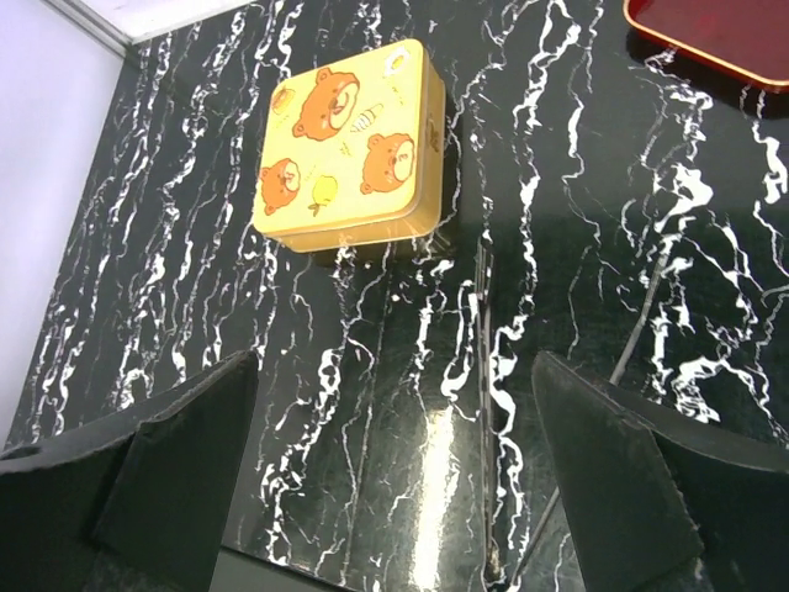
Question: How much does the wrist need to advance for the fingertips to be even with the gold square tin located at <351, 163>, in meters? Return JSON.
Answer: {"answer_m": 0.304}

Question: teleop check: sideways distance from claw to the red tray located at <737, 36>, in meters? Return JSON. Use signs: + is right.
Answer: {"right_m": 0.272}

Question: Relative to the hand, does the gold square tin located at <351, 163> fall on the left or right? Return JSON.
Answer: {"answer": "left"}

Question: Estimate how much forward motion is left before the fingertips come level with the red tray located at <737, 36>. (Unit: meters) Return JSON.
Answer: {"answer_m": 0.323}

